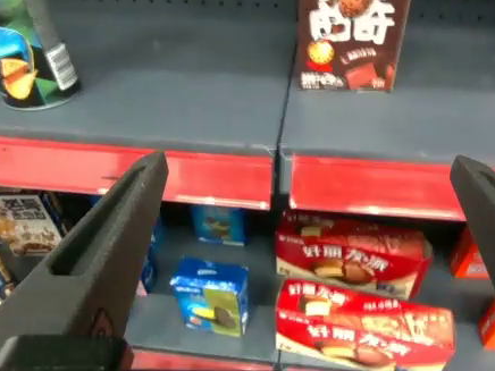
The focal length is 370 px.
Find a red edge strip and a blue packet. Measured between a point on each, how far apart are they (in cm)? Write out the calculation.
Red edge strip: at (208, 170), depth ~ 29.0 cm
Blue packet: at (211, 295), depth ~ 50.7 cm
Difference across the image ~ 17.4 cm
Depth difference = 50.7 - 29.0 = 21.7 cm
Total distance = sqrt(difference across the image**2 + depth difference**2) = sqrt(17.4**2 + 21.7**2) = 27.8 cm
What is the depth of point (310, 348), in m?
0.51
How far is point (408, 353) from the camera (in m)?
0.47
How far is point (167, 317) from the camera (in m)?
0.58
